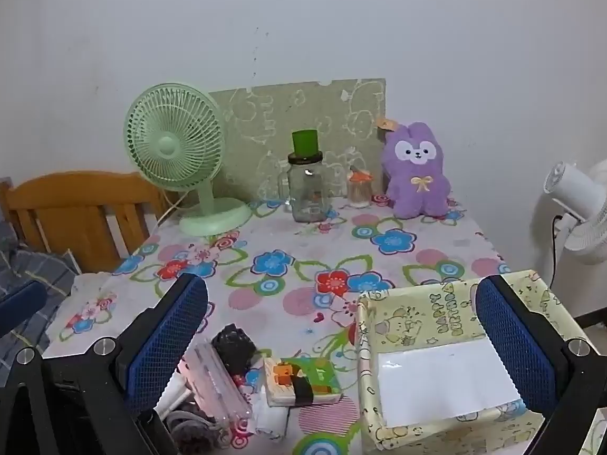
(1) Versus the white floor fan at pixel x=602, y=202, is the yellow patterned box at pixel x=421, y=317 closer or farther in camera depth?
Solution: Closer
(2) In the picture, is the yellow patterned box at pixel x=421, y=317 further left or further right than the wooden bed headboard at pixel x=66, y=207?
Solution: Right
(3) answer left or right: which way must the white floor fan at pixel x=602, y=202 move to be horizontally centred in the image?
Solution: Left
